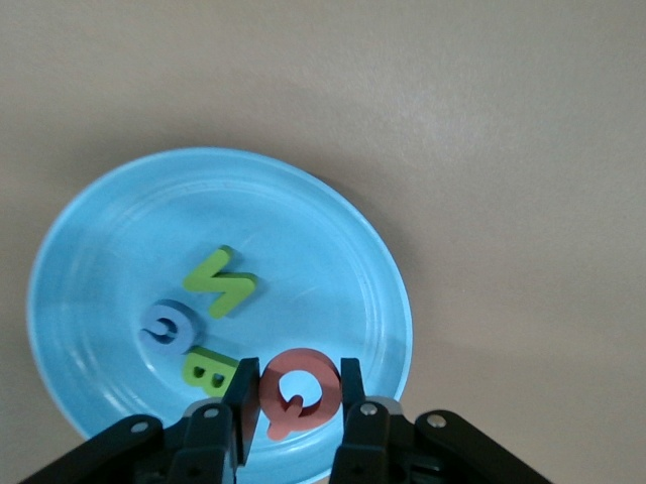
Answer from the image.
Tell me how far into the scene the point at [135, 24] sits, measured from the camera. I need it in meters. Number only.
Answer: 0.19
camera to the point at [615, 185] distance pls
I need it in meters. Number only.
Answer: 0.20
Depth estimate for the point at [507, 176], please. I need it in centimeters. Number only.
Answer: 20
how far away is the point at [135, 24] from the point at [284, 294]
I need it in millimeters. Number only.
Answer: 154
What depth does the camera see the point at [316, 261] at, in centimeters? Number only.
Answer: 21
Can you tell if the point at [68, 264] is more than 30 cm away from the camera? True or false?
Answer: false
